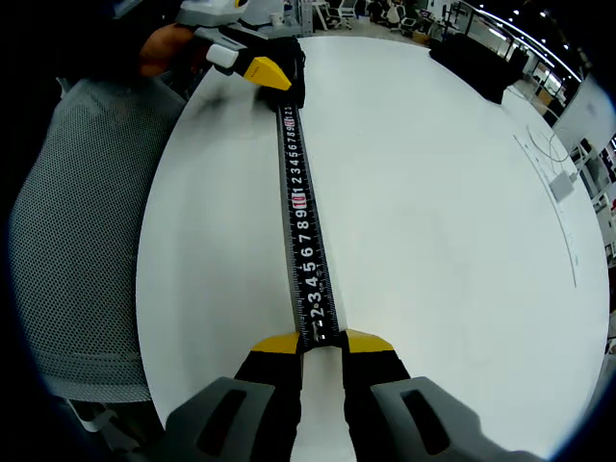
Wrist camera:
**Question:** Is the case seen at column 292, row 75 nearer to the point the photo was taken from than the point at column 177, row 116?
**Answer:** Yes

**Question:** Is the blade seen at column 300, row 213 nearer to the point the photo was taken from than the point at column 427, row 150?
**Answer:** Yes

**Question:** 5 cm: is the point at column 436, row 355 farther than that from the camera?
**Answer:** Yes

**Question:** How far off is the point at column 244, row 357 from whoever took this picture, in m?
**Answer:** 0.118 m

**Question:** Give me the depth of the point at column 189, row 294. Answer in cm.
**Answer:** 13.5 cm

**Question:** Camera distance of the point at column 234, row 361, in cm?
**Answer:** 11.7 cm

